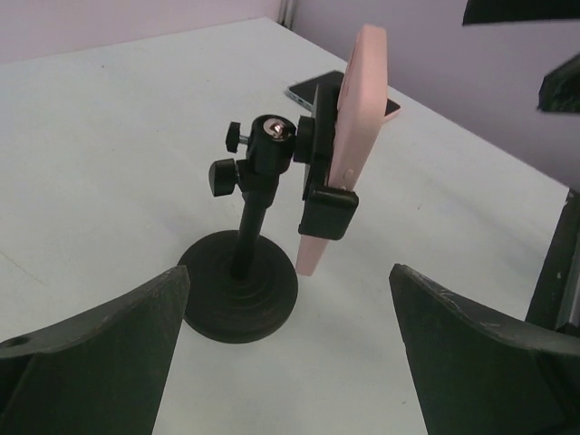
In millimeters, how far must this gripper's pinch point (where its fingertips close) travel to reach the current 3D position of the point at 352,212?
44

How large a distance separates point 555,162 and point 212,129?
0.609 metres

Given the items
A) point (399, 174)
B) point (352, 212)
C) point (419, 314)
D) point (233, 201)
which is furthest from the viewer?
point (399, 174)

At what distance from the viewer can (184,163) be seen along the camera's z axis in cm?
42.4

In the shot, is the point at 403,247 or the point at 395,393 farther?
the point at 403,247

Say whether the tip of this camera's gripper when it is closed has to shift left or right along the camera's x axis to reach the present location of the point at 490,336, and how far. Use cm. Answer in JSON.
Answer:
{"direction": "right", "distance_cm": 4.2}

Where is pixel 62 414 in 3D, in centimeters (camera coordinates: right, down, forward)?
(-4.6, 3.9, 7.0)

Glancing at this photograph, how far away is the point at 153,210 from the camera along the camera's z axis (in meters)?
0.368

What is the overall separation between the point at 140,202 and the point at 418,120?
1.578 ft

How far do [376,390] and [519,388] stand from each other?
262mm

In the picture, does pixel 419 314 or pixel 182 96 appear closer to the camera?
pixel 419 314

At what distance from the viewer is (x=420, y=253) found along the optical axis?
411 mm

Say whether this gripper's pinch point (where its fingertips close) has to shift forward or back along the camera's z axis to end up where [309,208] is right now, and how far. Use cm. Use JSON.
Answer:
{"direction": "forward", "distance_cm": 2.0}

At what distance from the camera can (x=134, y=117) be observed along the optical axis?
461mm

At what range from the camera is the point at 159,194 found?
15.11 inches

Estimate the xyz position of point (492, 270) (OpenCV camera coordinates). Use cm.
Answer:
(23.7, 6.0, 41.8)

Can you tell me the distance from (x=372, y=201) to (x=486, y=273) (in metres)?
0.157

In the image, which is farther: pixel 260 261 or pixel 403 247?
pixel 403 247

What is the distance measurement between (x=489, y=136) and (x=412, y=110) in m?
0.175

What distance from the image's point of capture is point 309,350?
0.305m

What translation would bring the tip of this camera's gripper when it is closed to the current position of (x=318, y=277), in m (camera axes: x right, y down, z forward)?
(0.027, 0.040, 0.208)

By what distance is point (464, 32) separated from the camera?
636 millimetres

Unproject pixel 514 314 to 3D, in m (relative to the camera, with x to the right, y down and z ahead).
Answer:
(0.239, 0.101, 0.380)

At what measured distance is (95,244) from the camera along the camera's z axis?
1.073ft

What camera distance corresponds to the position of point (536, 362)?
5.6cm

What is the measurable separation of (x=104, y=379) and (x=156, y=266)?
254 mm

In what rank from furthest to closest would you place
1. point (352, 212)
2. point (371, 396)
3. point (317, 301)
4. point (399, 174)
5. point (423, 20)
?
point (423, 20) > point (399, 174) > point (317, 301) > point (371, 396) > point (352, 212)
